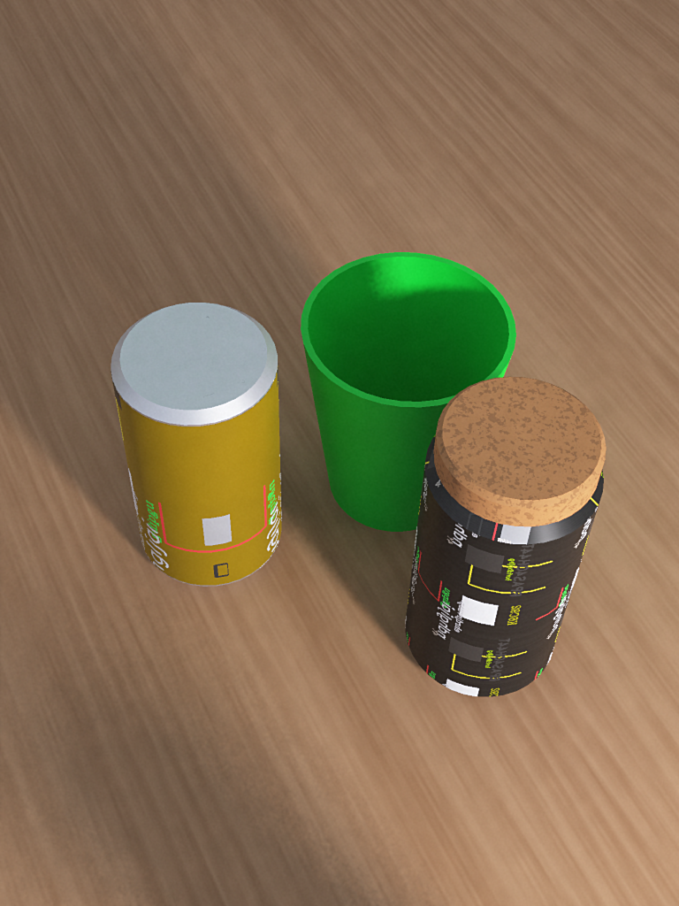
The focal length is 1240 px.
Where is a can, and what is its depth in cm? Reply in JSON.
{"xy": [202, 440], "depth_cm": 48.0}
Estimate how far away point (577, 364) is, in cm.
65.7
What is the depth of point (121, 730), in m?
0.521
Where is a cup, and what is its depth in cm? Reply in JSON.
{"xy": [397, 355], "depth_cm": 59.0}
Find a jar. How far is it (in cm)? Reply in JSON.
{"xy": [501, 532], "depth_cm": 43.9}
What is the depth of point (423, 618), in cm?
51.0
